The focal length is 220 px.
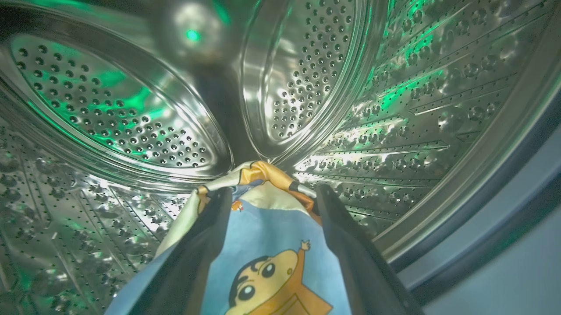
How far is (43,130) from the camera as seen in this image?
0.209 metres

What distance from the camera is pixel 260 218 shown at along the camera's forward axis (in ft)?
0.377
